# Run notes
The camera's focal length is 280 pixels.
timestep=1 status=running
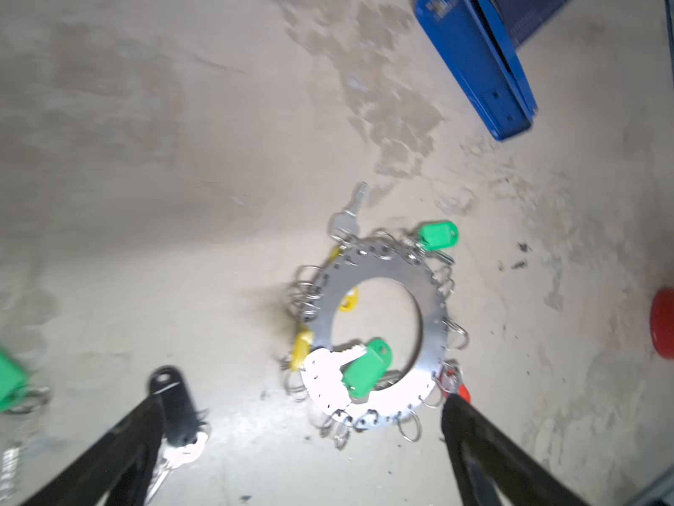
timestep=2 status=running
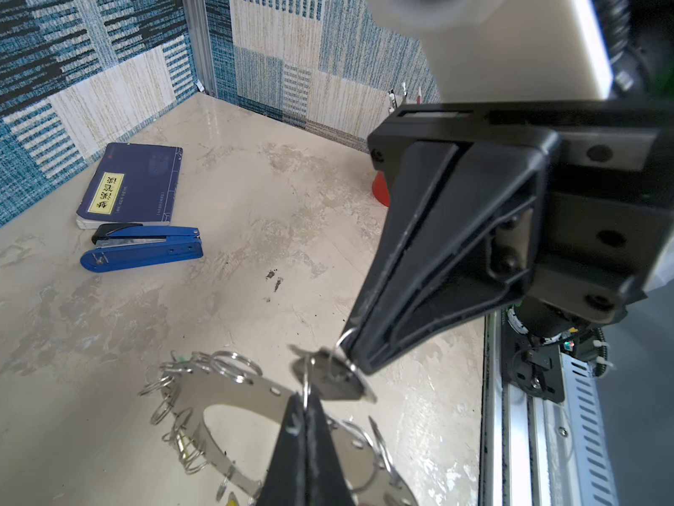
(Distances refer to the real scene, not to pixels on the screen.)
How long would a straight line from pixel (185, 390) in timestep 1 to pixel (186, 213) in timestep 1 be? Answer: 110 mm.
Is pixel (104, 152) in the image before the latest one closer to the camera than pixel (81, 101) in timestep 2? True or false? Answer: True.
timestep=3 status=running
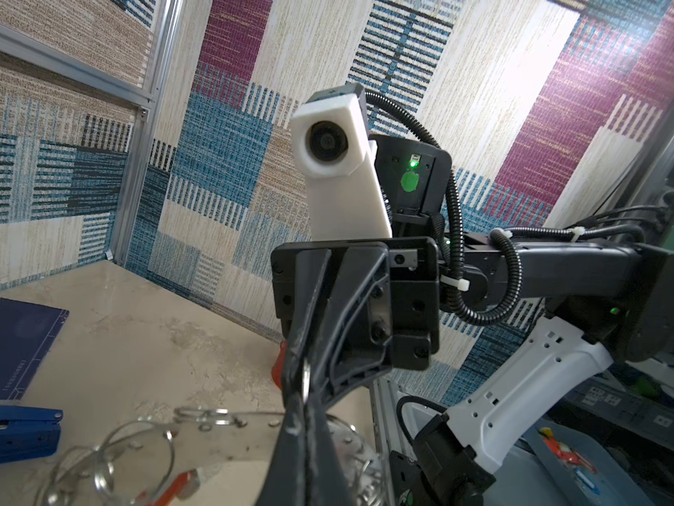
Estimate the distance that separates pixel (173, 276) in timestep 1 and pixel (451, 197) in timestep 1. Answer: 250 mm.
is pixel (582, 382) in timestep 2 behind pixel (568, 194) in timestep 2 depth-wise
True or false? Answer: True.
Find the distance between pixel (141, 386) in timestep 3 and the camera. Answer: 408 mm.
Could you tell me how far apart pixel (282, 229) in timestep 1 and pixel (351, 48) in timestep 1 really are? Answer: 157 mm.
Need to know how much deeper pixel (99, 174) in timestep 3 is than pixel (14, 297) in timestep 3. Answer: 145 mm.
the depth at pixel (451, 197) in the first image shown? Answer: 284 mm.
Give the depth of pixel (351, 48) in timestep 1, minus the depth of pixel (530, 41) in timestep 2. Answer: 154 mm.
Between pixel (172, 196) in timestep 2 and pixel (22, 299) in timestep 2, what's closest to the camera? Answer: Pixel (22, 299) in timestep 2.
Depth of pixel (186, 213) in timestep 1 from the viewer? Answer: 180 mm.
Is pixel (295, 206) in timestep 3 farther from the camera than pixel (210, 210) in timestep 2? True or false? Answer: True.
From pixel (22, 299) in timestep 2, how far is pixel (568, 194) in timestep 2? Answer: 534 mm.
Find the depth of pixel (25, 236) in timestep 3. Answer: 464 mm.
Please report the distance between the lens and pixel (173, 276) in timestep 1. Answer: 176 mm.
